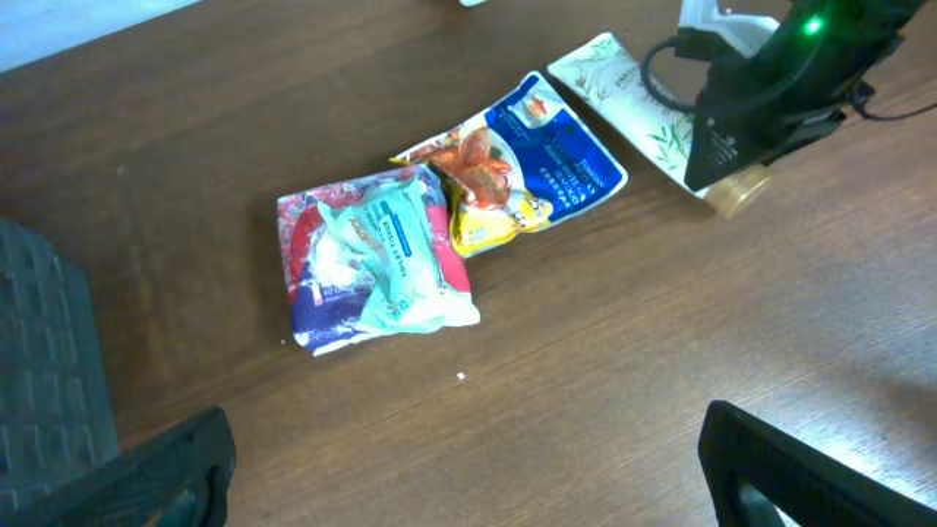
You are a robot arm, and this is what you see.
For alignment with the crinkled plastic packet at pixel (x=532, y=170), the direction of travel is right.
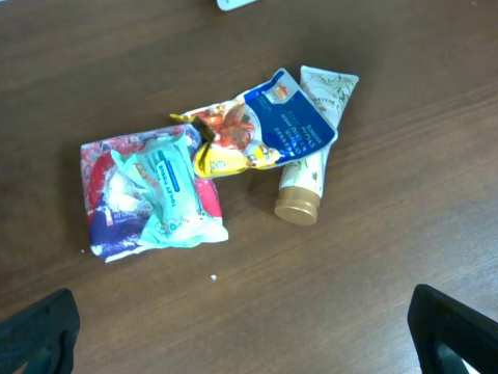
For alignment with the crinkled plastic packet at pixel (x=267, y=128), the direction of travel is right.
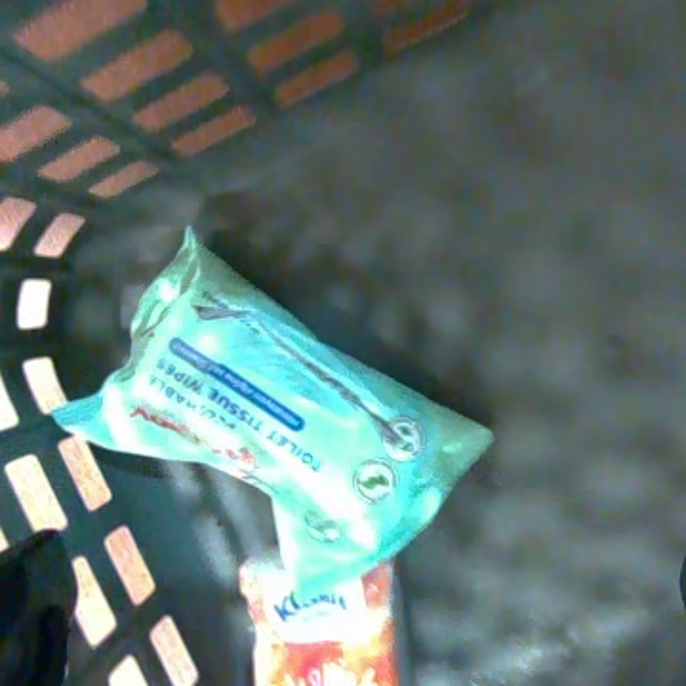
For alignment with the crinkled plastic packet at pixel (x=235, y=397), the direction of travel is left.
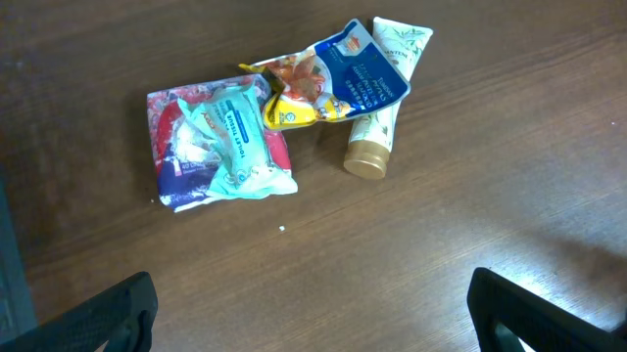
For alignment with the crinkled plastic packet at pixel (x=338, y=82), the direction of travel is right.
